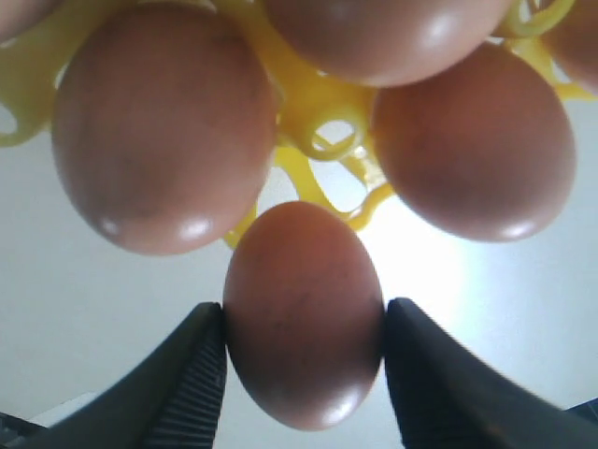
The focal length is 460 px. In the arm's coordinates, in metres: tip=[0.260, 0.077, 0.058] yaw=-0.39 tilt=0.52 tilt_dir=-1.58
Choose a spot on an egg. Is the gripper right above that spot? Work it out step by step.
Egg: at (305, 337)
Where the gripper would land: (303, 335)
Offset right in the image ≈ -0.002 m
Offset up in the image ≈ 0.019 m
Image right, in the arm's axes = (cos(yaw), sin(yaw)) = (cos(-0.39), sin(-0.39)) = (0.925, -0.380)
Image up, in the arm's axes = (-sin(yaw), cos(yaw)) = (0.380, 0.925)
Move = offset right × image right + offset up × image up = -0.002 × (0.925, -0.380) + 0.019 × (0.380, 0.925) = (0.005, 0.018) m
New position = tip + move = (0.260, 0.077) + (0.005, 0.018) = (0.265, 0.095) m
Distance to move = √(0.005² + 0.018²) = 0.019 m
Lined up (within 0.02 m)? 0.019 < 0.02, so yes
